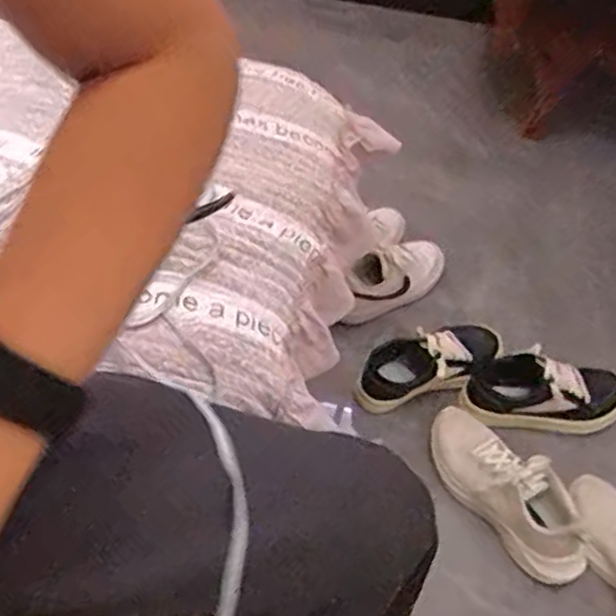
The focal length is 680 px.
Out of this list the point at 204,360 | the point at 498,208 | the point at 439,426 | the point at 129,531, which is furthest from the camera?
the point at 498,208

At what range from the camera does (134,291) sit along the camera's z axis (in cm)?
28.5

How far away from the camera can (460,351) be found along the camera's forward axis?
1.061 m

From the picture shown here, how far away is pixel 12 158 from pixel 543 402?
782mm

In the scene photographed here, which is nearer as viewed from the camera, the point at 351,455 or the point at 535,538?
the point at 351,455

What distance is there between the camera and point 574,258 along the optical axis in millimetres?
1340

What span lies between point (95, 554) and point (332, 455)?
0.552ft

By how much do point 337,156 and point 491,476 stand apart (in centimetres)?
47.7

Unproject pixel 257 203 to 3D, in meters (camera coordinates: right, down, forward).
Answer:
(-0.048, -0.097, 0.629)

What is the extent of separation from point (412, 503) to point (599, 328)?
105.9 cm

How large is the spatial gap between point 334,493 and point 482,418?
2.115ft

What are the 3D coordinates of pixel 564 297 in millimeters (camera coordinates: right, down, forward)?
(509, -21, 1399)

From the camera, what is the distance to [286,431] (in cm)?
45.0

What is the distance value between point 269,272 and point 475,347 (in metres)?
0.578

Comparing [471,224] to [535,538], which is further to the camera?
[471,224]

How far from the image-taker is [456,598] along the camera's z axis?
2.882 ft

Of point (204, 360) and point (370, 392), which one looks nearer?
point (204, 360)

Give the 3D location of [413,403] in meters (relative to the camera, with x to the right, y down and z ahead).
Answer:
(0.169, 0.155, 1.114)

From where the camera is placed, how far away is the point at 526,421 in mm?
1039

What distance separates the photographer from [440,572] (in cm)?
89.7

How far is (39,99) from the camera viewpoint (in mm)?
673

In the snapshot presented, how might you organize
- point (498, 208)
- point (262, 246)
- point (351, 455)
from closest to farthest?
1. point (351, 455)
2. point (262, 246)
3. point (498, 208)

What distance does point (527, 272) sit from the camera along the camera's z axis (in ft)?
4.642
